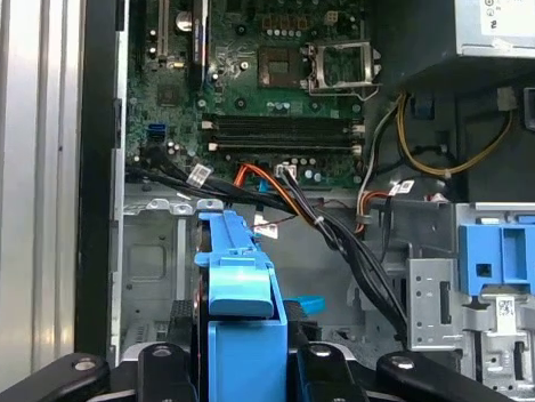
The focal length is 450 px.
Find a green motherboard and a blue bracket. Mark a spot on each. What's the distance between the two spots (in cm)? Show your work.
Green motherboard: pixel (223, 91), depth ≈ 44.6 cm
Blue bracket: pixel (524, 254), depth ≈ 29.7 cm
Difference in the image plane ≈ 23.1 cm
Depth difference = 44.6 − 29.7 = 14.9 cm
Total distance = √(difference in the image plane² + depth difference²) = √(23.1² + 14.9²) = 27.5 cm
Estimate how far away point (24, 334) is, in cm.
42.9
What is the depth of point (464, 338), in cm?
29.8
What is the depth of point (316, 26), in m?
0.459
